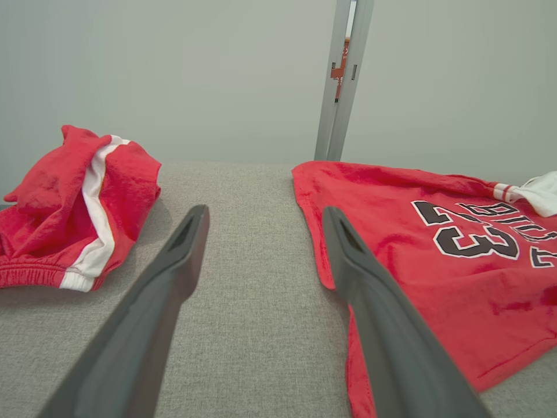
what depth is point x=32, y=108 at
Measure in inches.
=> 25.1 in.
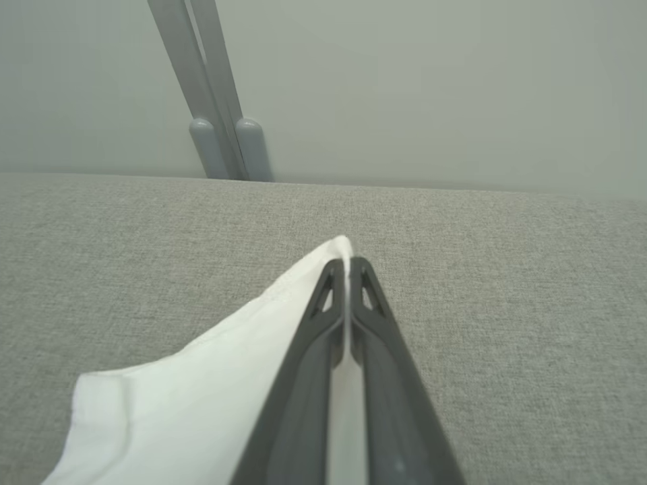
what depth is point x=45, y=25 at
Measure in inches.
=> 15.6 in.
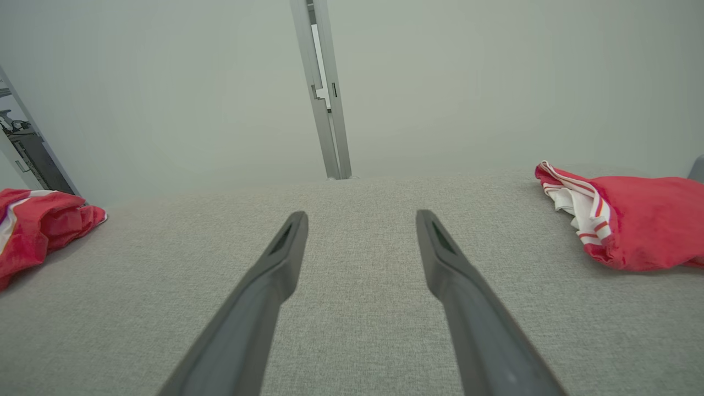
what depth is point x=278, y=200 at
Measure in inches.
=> 17.3 in.
